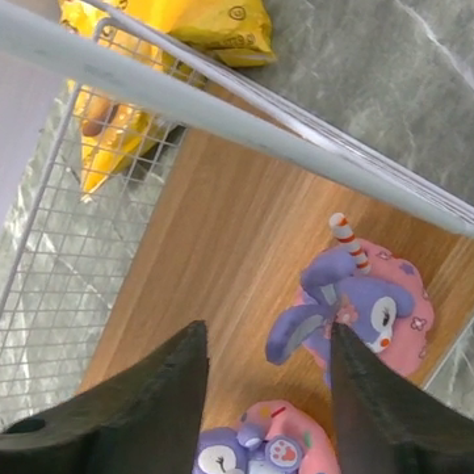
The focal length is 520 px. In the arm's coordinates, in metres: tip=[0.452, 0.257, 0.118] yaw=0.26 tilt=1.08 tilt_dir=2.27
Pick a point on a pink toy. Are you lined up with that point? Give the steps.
Pink toy: at (271, 472)
Spot straight below the gripper: (283, 335)
Offset right in the image: about -0.048 m
Offset up in the image: about -0.064 m
Image right, in the arm's axes = (cos(yaw), sin(yaw)) = (cos(0.26), sin(0.26)) = (0.966, 0.257)
Image up, in the arm's axes = (-sin(yaw), cos(yaw)) = (-0.257, 0.966)
Move = offset right * image right + offset up * image up = -0.048 * (0.966, 0.257) + (-0.064) * (-0.257, 0.966) = (-0.030, -0.074) m
New position = tip + move = (0.452, 0.257) + (-0.030, -0.074) = (0.422, 0.183) m
Distance to move = sqrt((-0.030)^2 + (-0.074)^2) = 0.080 m
Lined up (within 0.02 m)? 0.080 >= 0.02, so no
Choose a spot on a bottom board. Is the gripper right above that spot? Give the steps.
Bottom board: at (239, 222)
Spot straight below the gripper: (283, 335)
Offset right in the image: about -0.092 m
Offset up in the image: about 0.051 m
Image right, in the arm's axes = (cos(yaw), sin(yaw)) = (cos(0.26), sin(0.26)) = (0.966, 0.257)
Image up, in the arm's axes = (-sin(yaw), cos(yaw)) = (-0.257, 0.966)
Move = offset right * image right + offset up * image up = -0.092 * (0.966, 0.257) + 0.051 * (-0.257, 0.966) = (-0.102, 0.026) m
New position = tip + move = (0.452, 0.257) + (-0.102, 0.026) = (0.350, 0.283) m
Distance to move = sqrt((-0.102)^2 + 0.026^2) = 0.105 m
Lined up (within 0.02 m)? 0.105 >= 0.02, so no
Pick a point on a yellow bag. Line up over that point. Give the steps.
Yellow bag: at (204, 3)
Spot straight below the gripper: (283, 335)
Offset right in the image: about -0.098 m
Offset up in the image: about 0.165 m
Image right, in the arm's axes = (cos(yaw), sin(yaw)) = (cos(0.26), sin(0.26)) = (0.966, 0.257)
Image up, in the arm's axes = (-sin(yaw), cos(yaw)) = (-0.257, 0.966)
Move = offset right * image right + offset up * image up = -0.098 * (0.966, 0.257) + 0.165 * (-0.257, 0.966) = (-0.137, 0.134) m
New position = tip + move = (0.452, 0.257) + (-0.137, 0.134) = (0.315, 0.391) m
Distance to move = sqrt((-0.137)^2 + 0.134^2) = 0.192 m
Already lined up (within 0.02 m)? 0.192 >= 0.02, so no
